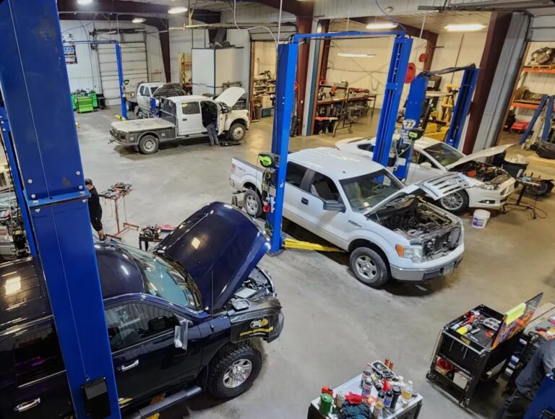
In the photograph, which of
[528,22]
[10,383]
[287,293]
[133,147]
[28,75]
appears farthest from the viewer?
[133,147]

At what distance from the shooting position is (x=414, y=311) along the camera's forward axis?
5.30 m

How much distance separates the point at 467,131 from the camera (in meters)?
11.4

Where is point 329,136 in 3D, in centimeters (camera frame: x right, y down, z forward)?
(220, -310, 1549)

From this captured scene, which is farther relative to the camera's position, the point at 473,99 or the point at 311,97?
the point at 311,97

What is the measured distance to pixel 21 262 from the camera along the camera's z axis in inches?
131

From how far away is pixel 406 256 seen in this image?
523 cm

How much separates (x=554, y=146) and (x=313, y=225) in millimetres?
10992

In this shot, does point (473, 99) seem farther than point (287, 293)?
Yes

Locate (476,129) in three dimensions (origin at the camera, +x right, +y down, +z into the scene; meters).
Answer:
(6.13, -2.46, 11.19)

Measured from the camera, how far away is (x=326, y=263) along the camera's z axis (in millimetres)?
6359

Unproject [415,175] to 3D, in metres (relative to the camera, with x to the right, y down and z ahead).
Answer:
(3.42, -0.85, 8.99)

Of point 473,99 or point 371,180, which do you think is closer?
point 371,180

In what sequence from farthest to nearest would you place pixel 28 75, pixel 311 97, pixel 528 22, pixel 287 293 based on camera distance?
pixel 311 97, pixel 528 22, pixel 287 293, pixel 28 75

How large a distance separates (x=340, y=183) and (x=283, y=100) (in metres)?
1.59

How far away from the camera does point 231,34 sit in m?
17.8

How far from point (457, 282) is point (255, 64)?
52.4ft

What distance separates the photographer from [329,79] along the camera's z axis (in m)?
24.2

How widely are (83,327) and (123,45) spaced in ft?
74.0

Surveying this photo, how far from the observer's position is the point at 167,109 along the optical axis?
12875 mm

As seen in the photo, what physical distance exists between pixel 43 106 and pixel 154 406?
8.99 ft

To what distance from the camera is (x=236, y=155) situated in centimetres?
1225

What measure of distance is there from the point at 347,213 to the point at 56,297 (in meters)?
4.43
